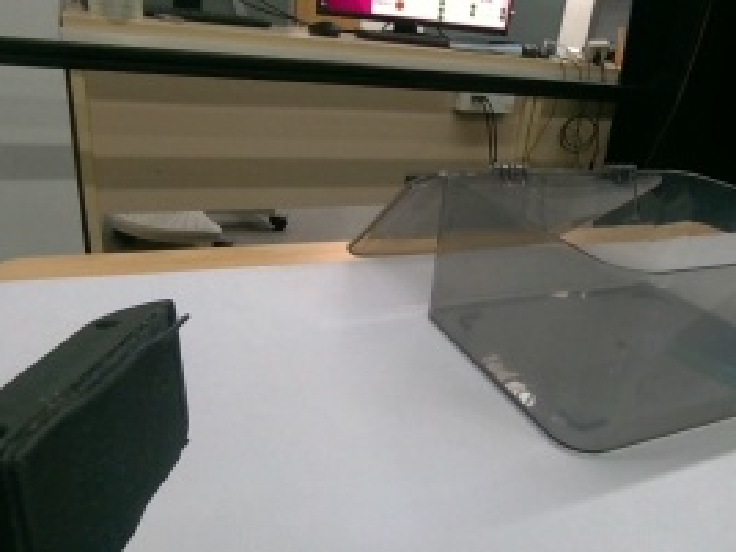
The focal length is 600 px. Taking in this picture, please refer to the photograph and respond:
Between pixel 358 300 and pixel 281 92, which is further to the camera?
pixel 281 92

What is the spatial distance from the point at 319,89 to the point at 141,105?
402 millimetres

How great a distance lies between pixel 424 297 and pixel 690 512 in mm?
225

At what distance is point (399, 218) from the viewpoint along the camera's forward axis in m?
0.452

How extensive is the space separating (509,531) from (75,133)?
1.316m

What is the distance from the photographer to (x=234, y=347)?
34.9cm

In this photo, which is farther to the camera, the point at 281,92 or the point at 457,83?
the point at 281,92

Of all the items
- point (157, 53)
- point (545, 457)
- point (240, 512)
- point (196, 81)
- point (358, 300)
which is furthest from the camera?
point (196, 81)

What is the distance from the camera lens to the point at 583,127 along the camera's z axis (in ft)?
5.752

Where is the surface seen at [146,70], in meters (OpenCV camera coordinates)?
(-0.375, -0.350, 1.039)

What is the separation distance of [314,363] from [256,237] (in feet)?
6.111

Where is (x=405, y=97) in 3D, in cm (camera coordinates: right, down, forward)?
(9.6, -45.6, 152.7)

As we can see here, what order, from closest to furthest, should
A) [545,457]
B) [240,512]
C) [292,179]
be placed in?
[240,512]
[545,457]
[292,179]

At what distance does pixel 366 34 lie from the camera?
65.99 inches

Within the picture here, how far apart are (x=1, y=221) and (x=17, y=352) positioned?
1.149m

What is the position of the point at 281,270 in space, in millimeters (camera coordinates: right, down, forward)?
(-65, -4, 457)

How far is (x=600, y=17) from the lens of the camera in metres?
4.348

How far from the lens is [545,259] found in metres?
0.282

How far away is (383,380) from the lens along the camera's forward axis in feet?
1.080

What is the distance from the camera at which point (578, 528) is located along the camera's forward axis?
0.783 ft

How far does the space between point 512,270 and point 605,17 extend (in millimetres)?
4742

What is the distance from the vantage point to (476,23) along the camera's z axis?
6.067ft

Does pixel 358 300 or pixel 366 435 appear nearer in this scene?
pixel 366 435
